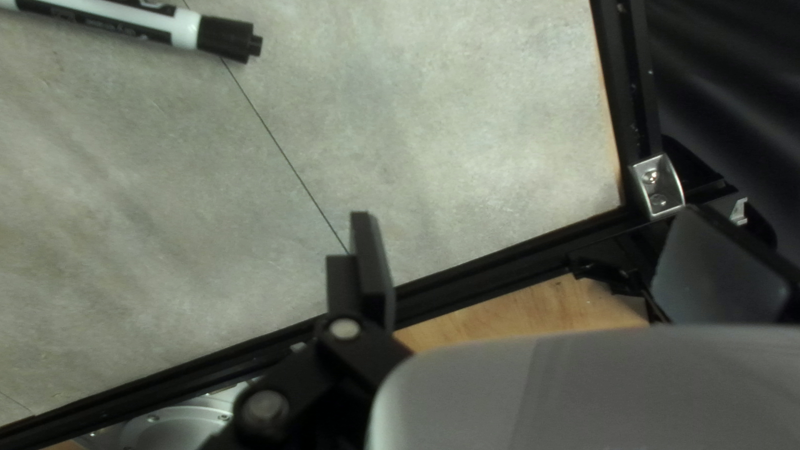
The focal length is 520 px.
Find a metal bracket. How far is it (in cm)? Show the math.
Position in the image: (660, 196)
Opposite edges: (647, 159), (668, 215)
Apparent size = √((668 − 647)² + (215 − 159)²) = 60 px
Physical size ≈ 3.4 cm
Depth = focal length × physical size / apparent size = 520 × 3.4 / 60 = 29.5 cm
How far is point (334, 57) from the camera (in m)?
0.242
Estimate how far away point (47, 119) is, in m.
0.249
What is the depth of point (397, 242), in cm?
30.8
